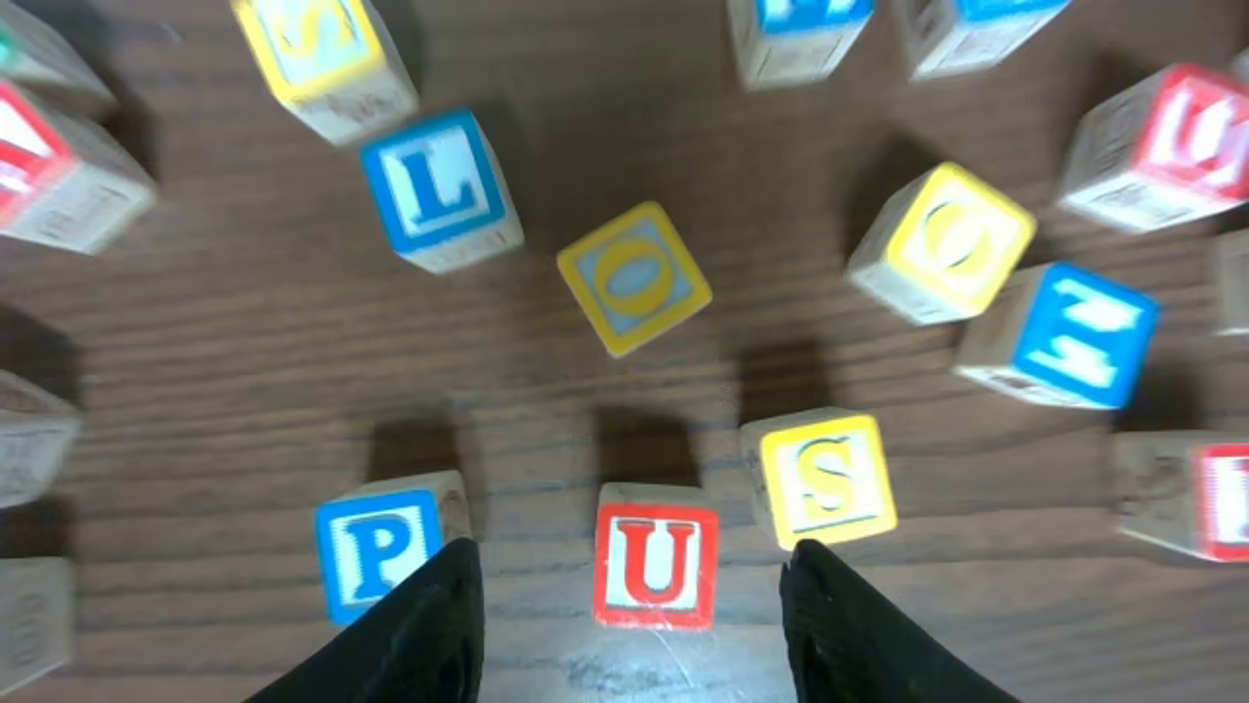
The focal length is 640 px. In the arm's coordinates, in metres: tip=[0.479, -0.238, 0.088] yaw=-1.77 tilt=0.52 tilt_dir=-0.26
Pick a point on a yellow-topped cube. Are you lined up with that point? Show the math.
Yellow-topped cube: pixel (812, 452)
Going straight down, the gripper lands at: (615, 505)
Offset right in the image ≈ 0.048 m
Offset up in the image ≈ 0.013 m
Image right, in the arm's axes = (cos(yaw), sin(yaw)) = (cos(-1.77), sin(-1.77)) = (-0.198, -0.980)
Image up, in the arm's axes = (-sin(yaw), cos(yaw)) = (0.980, -0.198)
Move = offset right · image right + offset up · image up = 0.048 · (-0.198, -0.980) + 0.013 · (0.980, -0.198) = (0.003, -0.050) m
Goal = tip + move = (0.479, -0.238) + (0.003, -0.050) = (0.482, -0.288) m
Length of the move = √(0.003² + (-0.050)²) = 0.050 m
Lined up (within 0.02 m)? 0.050 ≥ 0.02, so no
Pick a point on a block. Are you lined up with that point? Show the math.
Block: pixel (631, 272)
Going straight down, the gripper lands at: (615, 505)
Offset right in the image ≈ 0.003 m
Offset up in the image ≈ 0.058 m
Image right, in the arm's axes = (cos(yaw), sin(yaw)) = (cos(-1.77), sin(-1.77)) = (-0.198, -0.980)
Image up, in the arm's axes = (-sin(yaw), cos(yaw)) = (0.980, -0.198)
Move = offset right · image right + offset up · image up = 0.003 · (-0.198, -0.980) + 0.058 · (0.980, -0.198) = (0.056, -0.014) m
Goal = tip + move = (0.479, -0.238) + (0.056, -0.014) = (0.535, -0.252) m
Length of the move = √(0.056² + (-0.014)²) = 0.058 m
Lined up (within 0.02 m)? 0.058 ≥ 0.02, so no
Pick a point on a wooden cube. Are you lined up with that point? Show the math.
Wooden cube: pixel (656, 534)
Going straight down, the gripper lands at: (615, 505)
Offset right in the image ≈ 0.010 m
Offset up in the image ≈ -0.007 m
Image right, in the arm's axes = (cos(yaw), sin(yaw)) = (cos(-1.77), sin(-1.77)) = (-0.198, -0.980)
Image up, in the arm's axes = (-sin(yaw), cos(yaw)) = (0.980, -0.198)
Move = offset right · image right + offset up · image up = 0.010 · (-0.198, -0.980) + (-0.007) · (0.980, -0.198) = (-0.009, -0.008) m
Goal = tip + move = (0.479, -0.238) + (-0.009, -0.008) = (0.470, -0.246) m
Length of the move = √((-0.009)² + (-0.008)²) = 0.012 m
Lined up (within 0.02 m)? 0.012 < 0.02, so yes
